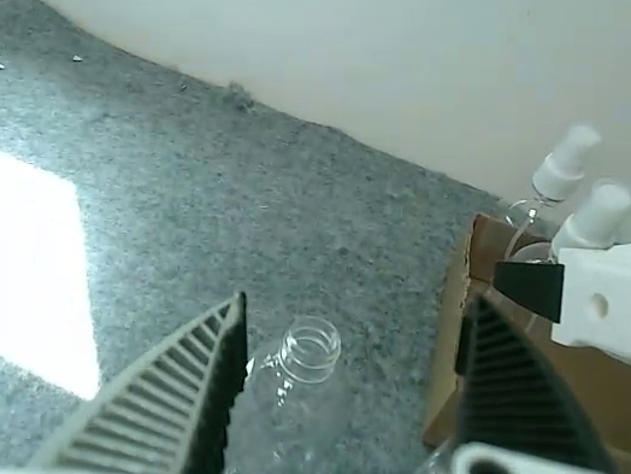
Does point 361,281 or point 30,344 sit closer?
point 30,344

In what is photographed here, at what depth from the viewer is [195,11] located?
0.50 metres

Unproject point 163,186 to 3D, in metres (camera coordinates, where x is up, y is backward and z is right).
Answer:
(0.038, -0.404, -0.114)

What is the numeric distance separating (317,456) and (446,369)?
8.3 centimetres

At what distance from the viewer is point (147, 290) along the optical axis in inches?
12.94

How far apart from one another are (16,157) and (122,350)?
188 mm

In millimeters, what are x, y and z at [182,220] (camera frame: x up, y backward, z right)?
(12, -382, -94)

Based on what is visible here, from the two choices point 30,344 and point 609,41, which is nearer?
point 30,344

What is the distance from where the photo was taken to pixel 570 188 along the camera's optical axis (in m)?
0.30

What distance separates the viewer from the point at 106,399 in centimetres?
9.0

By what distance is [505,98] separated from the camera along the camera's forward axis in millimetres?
463

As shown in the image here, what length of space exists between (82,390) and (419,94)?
36.0 cm

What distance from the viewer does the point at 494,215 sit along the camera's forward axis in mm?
491

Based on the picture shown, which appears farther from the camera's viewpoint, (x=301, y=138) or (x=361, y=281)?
(x=301, y=138)

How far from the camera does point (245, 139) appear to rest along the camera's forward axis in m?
0.48

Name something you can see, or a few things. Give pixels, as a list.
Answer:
- uncapped clear bottle (307, 350)

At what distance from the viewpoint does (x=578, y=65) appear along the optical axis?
1.414 feet

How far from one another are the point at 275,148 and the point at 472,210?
0.604 ft
